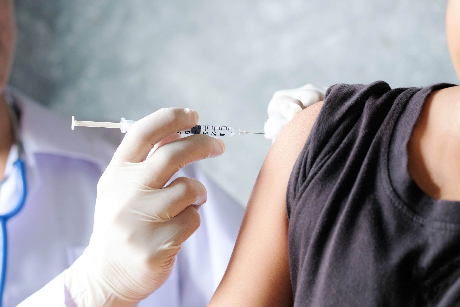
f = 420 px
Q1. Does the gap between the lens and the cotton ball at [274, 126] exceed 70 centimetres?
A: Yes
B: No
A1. B: No

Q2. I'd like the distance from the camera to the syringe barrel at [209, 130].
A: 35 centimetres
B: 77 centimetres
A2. A: 35 centimetres

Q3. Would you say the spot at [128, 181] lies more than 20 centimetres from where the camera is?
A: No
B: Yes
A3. B: Yes

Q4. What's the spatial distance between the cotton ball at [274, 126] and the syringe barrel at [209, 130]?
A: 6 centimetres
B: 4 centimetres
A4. A: 6 centimetres

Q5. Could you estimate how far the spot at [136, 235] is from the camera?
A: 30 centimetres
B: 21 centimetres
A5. A: 30 centimetres

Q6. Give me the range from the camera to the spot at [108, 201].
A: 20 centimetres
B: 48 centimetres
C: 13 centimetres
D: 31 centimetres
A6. D: 31 centimetres

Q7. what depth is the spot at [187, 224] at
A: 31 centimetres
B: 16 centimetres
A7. A: 31 centimetres

